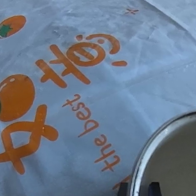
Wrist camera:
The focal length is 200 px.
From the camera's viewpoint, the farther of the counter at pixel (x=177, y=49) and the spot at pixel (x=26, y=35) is the spot at pixel (x=26, y=35).
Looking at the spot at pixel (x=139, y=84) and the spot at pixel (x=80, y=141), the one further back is the spot at pixel (x=139, y=84).
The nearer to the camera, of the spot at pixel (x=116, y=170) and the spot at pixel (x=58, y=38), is the spot at pixel (x=116, y=170).
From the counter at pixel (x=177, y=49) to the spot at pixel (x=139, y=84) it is 7 cm.
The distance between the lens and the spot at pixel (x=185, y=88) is 17 cm.
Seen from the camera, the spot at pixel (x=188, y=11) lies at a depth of 27 cm.
